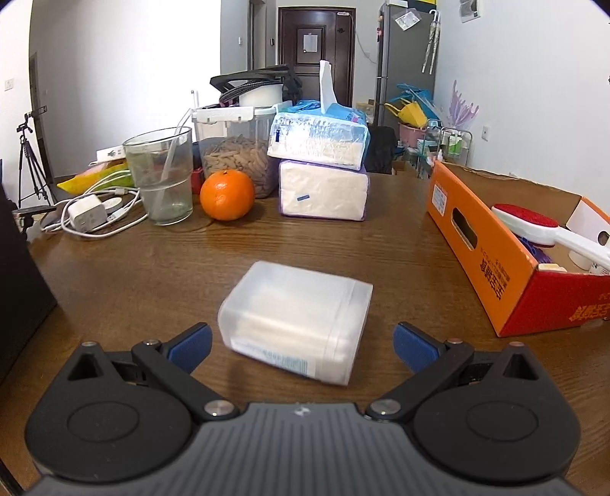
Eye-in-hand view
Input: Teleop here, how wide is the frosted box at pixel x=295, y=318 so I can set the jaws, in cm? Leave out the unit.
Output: 8.3
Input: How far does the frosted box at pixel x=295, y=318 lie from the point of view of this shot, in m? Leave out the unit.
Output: 0.159
